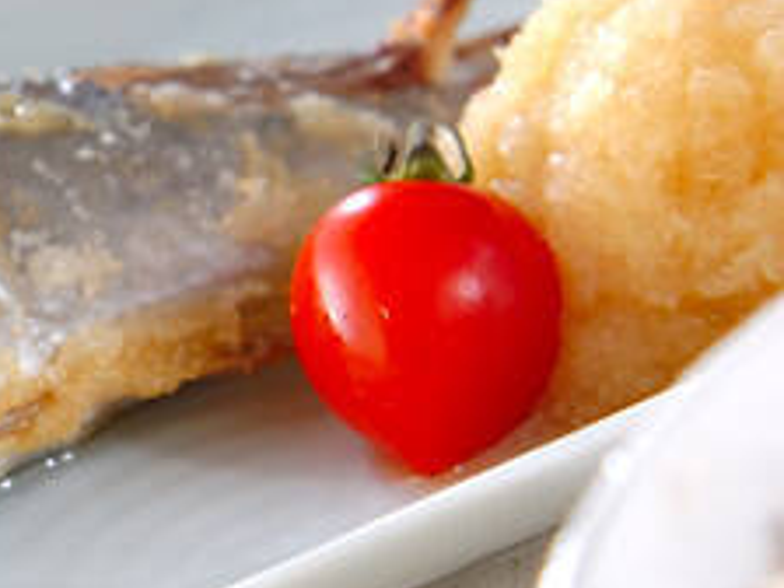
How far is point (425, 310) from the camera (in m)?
0.80
